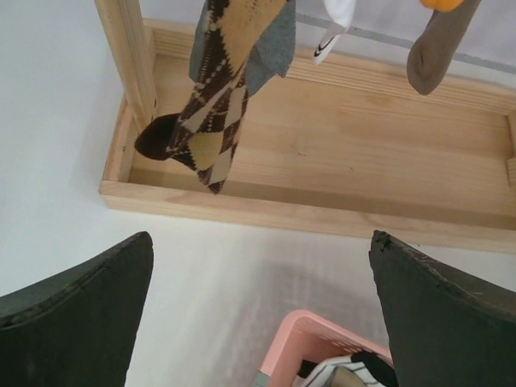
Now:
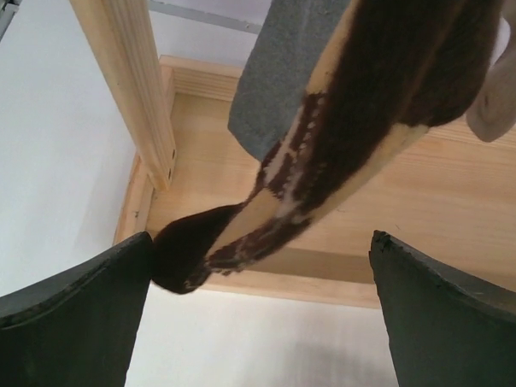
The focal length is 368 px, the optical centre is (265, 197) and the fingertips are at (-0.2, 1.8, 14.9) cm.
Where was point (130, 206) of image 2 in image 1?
[117, 142]
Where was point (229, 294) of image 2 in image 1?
[205, 221]
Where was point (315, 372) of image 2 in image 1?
[279, 284]
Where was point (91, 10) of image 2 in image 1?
out of view
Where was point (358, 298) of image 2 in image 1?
[313, 218]
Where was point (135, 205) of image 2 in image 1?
[122, 141]
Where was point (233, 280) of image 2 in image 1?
[208, 202]
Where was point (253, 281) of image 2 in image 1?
[225, 203]
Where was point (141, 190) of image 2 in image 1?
[127, 130]
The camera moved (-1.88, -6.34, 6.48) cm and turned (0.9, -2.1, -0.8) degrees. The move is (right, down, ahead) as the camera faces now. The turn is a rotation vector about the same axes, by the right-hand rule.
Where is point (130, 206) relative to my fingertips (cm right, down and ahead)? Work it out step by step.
In image 1: (117, 142)
Lens distortion: small
Without the rotation = (117, 142) rotated by (-0.9, 2.1, 0.8) degrees = (133, 147)
Shift in y = 147 - 206 = -59 px
Pixels from centre = 147 - 197 = -50 px
Depth = (focal length * move down - pixels from centre * move ahead) / shift = (368 * (-6.34) - (-50) * 6.48) / (-59) = (-2333.12 - (-324)) / (-59) = -2009.12 / (-59) = 34.1 cm
Right of the camera = (x - centre x) * depth / focal length = (130 - 265) * 34.1 / 368 = -12.5 cm
Down from the camera = (y - centre y) * depth / focal length = (206 - 197) * 34.1 / 368 = 0.8 cm
Offset = (right, down, depth) - fingertips = (-12.5, 0.8, 34.1) - (-0.2, 1.8, 14.9) = (-12.3, -1.0, 19.2) cm
Between the fingers? no
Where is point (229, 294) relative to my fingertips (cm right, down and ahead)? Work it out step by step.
In image 1: (205, 221)
Lens distortion: small
Without the rotation = (205, 221) rotated by (-0.9, 2.1, 0.8) degrees = (218, 226)
Shift in y = 226 - 294 = -68 px
Pixels from centre = 226 - 197 = 29 px
Depth = (focal length * move down - pixels from centre * move ahead) / shift = (368 * (-6.34) - 29 * 6.48) / (-68) = (-2333.12 - 187.92) / (-68) = -2521.04 / (-68) = 37.1 cm
Right of the camera = (x - centre x) * depth / focal length = (229 - 265) * 37.1 / 368 = -3.6 cm
Down from the camera = (y - centre y) * depth / focal length = (294 - 197) * 37.1 / 368 = 9.8 cm
Offset = (right, down, depth) - fingertips = (-3.6, 9.8, 37.1) - (-0.2, 1.8, 14.9) = (-3.4, 8.0, 22.2) cm
Between the fingers? no
